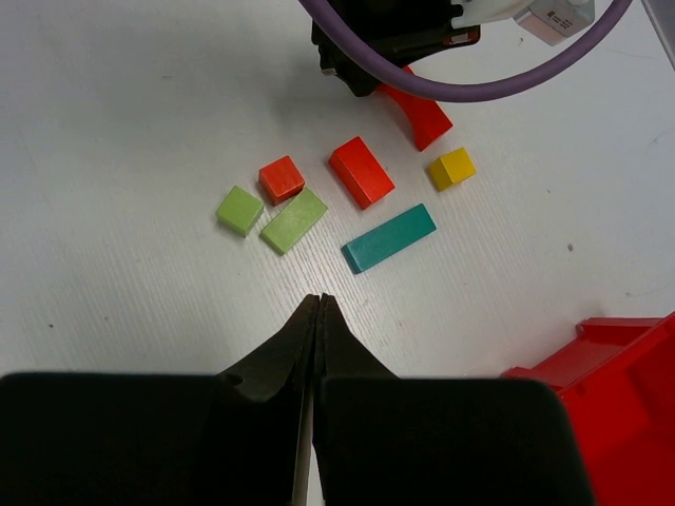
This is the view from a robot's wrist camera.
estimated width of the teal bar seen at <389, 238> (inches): 1
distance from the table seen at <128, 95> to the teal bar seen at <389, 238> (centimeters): 23
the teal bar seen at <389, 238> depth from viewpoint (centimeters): 33
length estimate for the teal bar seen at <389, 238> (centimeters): 8
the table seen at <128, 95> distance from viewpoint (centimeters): 31
